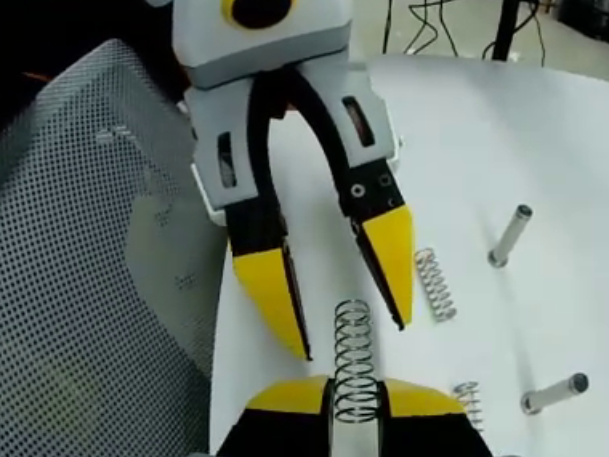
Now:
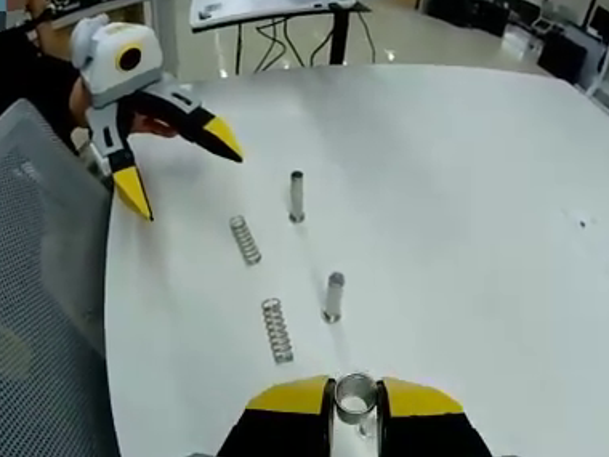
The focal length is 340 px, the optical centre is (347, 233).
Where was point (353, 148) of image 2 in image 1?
[549, 170]
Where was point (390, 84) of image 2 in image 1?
[564, 91]
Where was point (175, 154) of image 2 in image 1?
hidden
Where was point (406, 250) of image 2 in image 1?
out of view
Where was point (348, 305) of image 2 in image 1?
[550, 390]
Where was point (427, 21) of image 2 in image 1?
[557, 27]
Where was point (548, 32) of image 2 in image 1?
out of view
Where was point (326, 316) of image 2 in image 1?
[525, 404]
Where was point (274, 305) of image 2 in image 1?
[470, 390]
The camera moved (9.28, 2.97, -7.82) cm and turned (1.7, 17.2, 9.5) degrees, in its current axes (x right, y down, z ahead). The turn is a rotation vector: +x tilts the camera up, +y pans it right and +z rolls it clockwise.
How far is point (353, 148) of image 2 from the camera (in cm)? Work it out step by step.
Same point in image 1: (549, 170)
Lens distortion: too large to triangulate
Estimated depth ≈ 43.9 cm
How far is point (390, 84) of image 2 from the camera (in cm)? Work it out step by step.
Same point in image 1: (564, 91)
Lens distortion: too large to triangulate
Estimated depth ≈ 58.8 cm
